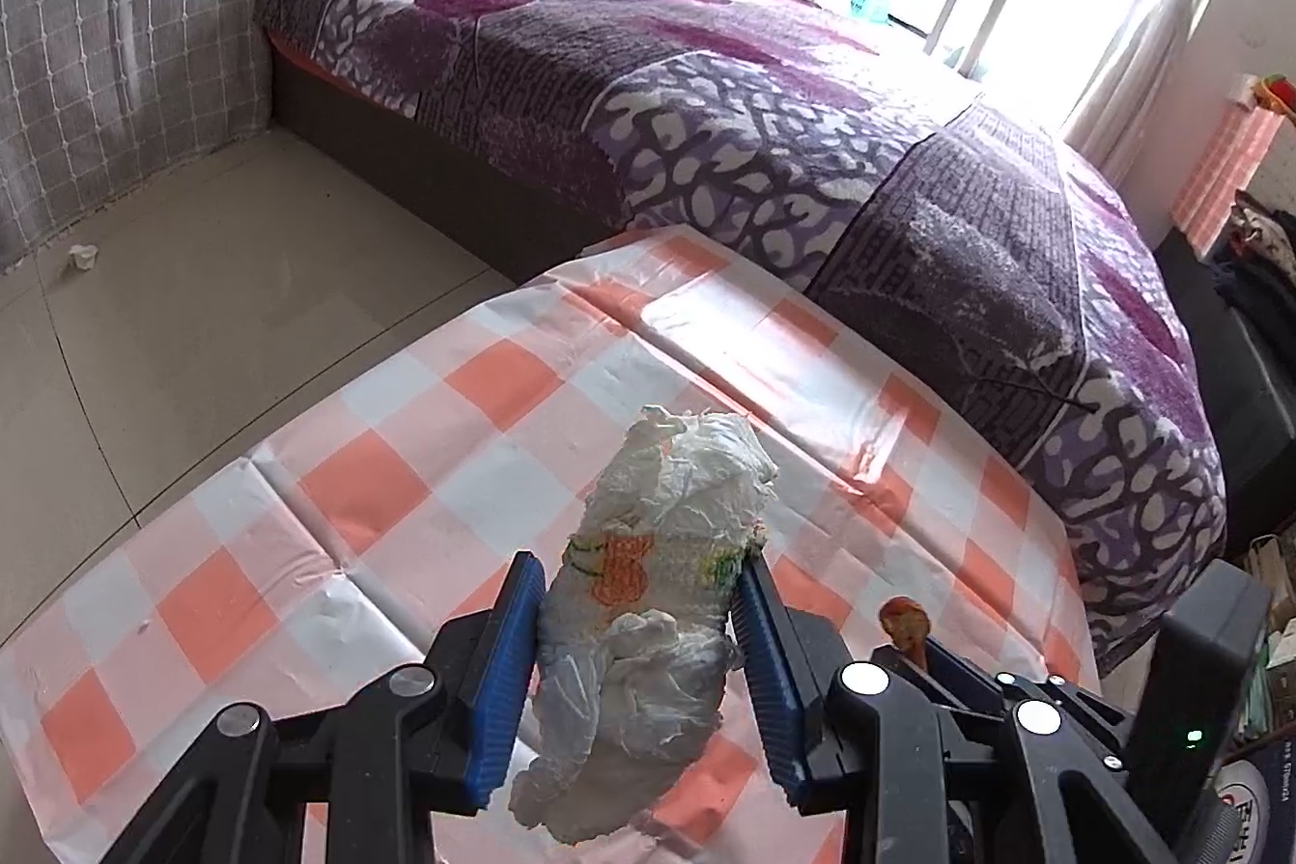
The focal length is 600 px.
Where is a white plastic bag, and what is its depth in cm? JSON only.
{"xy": [636, 653], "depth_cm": 10.0}
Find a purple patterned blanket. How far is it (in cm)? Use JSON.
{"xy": [652, 91], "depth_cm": 55.1}
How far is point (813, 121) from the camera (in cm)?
56.9
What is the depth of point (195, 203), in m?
0.785
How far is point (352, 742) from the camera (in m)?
0.062
